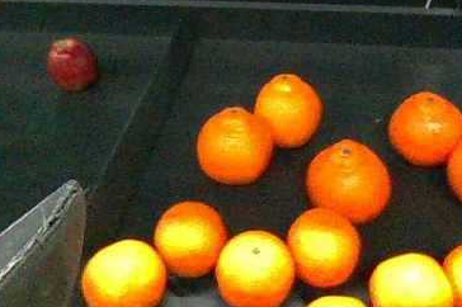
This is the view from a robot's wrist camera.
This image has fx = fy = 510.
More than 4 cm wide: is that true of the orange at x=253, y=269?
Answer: yep
